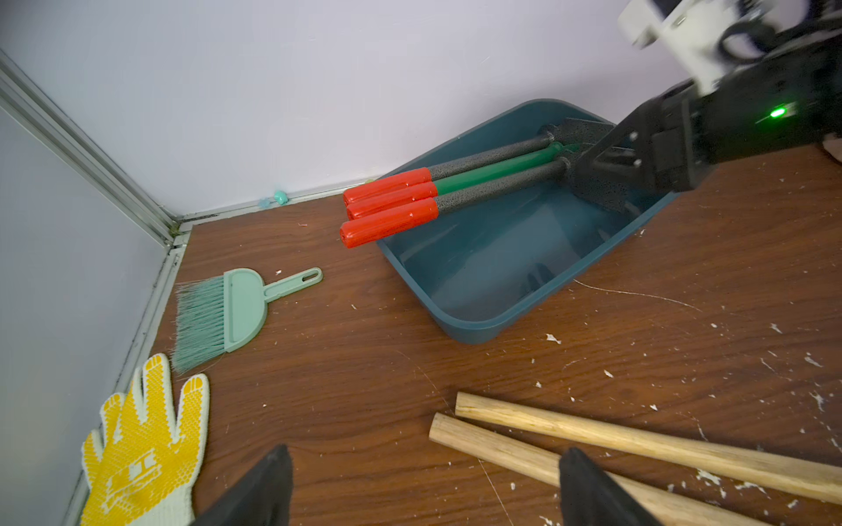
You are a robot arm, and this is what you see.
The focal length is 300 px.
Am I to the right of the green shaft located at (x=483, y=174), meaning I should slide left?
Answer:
no
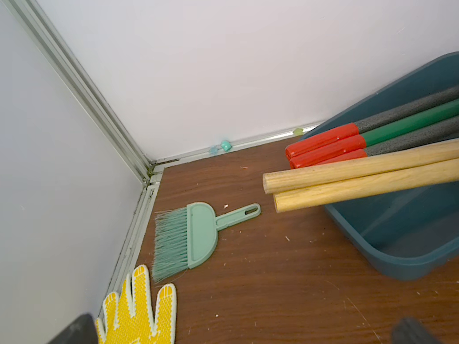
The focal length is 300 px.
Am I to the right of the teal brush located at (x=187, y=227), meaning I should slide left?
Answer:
yes
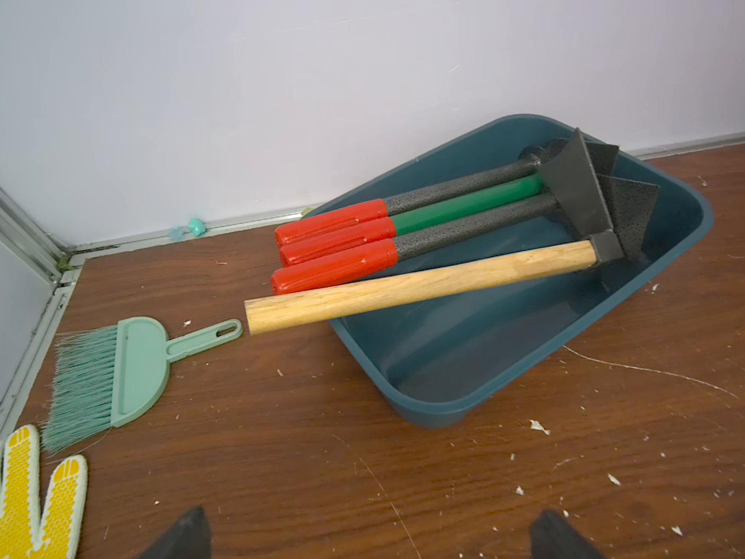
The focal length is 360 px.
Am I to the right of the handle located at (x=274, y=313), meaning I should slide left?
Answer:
yes
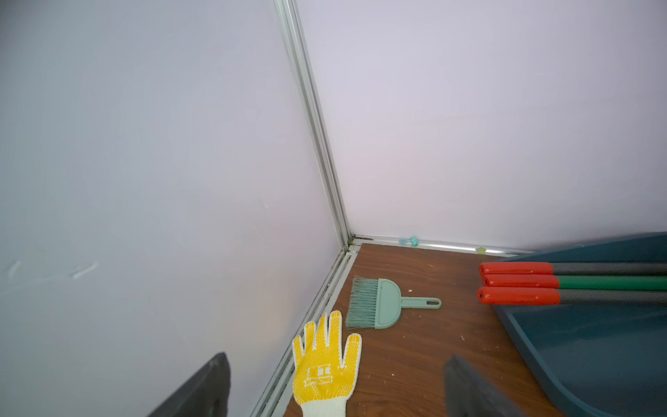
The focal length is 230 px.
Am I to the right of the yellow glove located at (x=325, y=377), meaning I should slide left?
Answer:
yes
